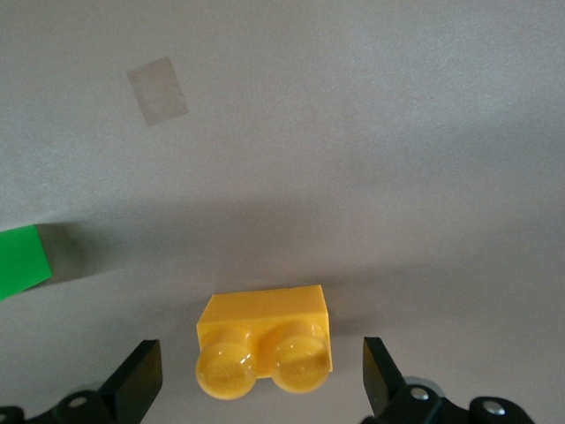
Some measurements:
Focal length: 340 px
how much to move the arm left or right and up or down so it lines up with the small orange-yellow two-stud plastic block
Answer:
Left by 0.0 cm, then up by 0.7 cm
Tell me the distance between the camera and the small orange-yellow two-stud plastic block.
Answer:
16.2 cm
